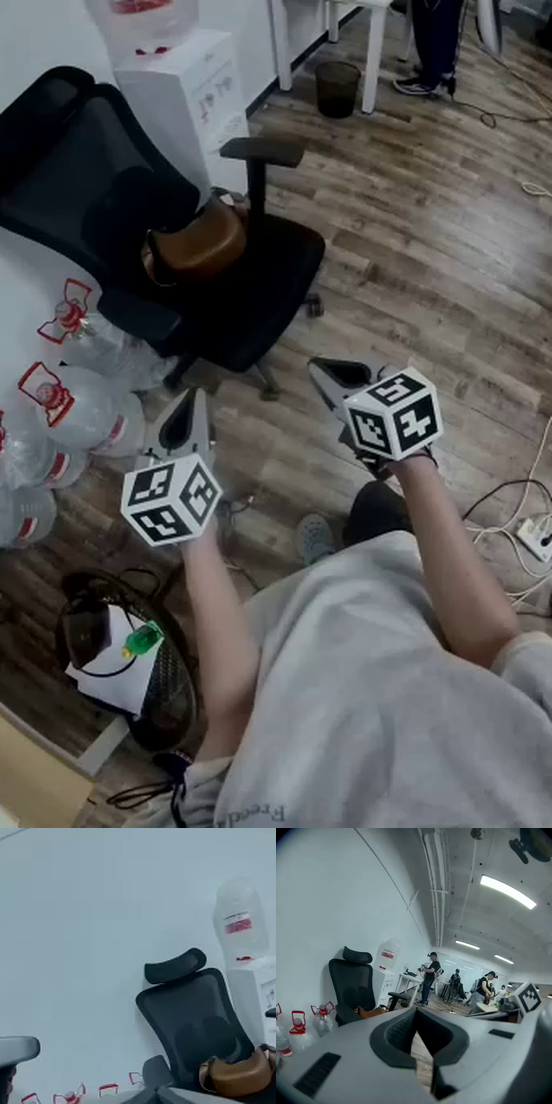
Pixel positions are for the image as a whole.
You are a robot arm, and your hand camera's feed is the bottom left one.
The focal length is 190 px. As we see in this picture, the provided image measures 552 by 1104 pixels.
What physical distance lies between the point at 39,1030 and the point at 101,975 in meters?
0.486

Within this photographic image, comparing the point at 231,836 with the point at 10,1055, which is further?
the point at 231,836

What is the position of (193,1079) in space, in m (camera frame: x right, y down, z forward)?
(0.274, 0.565, 0.820)

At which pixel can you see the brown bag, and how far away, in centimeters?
(238, 1074), 60.6 centimeters

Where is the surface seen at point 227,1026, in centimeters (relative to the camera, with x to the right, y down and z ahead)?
(47.8, 31.5, 91.3)

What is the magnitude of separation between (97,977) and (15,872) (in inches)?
33.19

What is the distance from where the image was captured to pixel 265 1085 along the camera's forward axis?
565mm

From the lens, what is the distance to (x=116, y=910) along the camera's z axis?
1.140 meters

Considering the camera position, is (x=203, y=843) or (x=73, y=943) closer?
(x=73, y=943)

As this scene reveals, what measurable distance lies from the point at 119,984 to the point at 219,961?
2.262 feet

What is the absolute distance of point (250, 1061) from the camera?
688 millimetres

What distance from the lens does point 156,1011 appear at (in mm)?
1023

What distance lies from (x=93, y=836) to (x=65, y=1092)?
1626 millimetres

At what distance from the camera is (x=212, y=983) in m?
1.064

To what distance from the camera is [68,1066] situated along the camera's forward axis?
1019 mm

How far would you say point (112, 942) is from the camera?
1123 millimetres

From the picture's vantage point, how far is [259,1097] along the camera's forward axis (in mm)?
532

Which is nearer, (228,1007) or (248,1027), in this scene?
(228,1007)
